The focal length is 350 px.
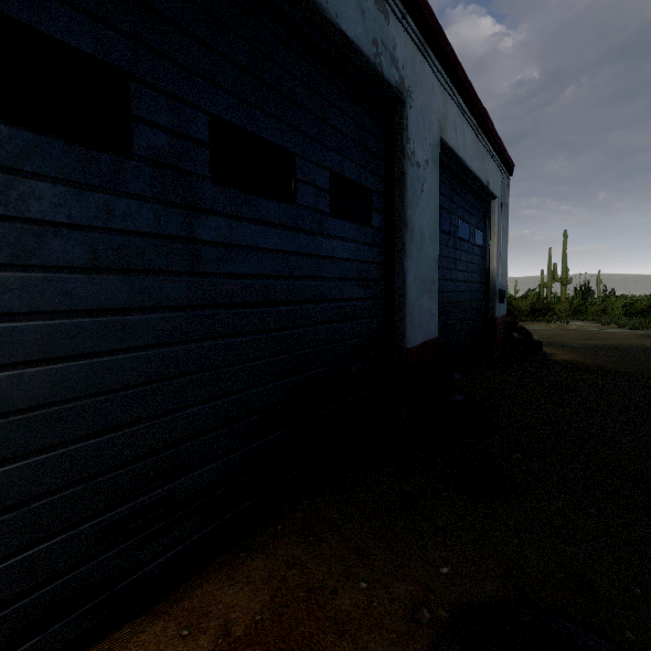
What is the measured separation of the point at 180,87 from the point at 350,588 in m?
2.53

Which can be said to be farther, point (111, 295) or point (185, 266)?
point (185, 266)

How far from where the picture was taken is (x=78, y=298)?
1.34 meters

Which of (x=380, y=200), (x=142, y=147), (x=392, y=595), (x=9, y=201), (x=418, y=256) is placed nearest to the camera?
(x=9, y=201)

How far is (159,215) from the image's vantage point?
1.58m

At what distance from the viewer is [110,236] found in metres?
1.42

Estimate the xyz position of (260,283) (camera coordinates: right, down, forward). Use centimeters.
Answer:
(-39, -26, 212)

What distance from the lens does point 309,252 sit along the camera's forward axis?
2489mm

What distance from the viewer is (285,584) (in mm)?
1752

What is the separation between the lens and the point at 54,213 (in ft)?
4.13

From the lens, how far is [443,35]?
3.82 metres

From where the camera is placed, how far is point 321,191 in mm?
2571

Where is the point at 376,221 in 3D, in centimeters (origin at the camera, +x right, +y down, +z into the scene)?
(48, -98, 329)

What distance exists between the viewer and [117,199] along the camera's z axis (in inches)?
56.3

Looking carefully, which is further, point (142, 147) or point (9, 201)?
point (142, 147)

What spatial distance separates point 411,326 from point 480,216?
4178 millimetres

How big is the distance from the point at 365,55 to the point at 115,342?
2.74m

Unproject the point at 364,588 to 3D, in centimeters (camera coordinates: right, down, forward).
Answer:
(19, 126, 174)

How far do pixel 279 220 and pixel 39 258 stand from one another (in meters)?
1.31

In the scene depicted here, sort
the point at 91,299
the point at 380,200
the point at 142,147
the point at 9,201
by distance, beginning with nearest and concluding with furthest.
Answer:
1. the point at 9,201
2. the point at 91,299
3. the point at 142,147
4. the point at 380,200

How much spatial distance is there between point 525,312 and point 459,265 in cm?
2177

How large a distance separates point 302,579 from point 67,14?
260 cm

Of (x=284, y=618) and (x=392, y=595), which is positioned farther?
(x=392, y=595)
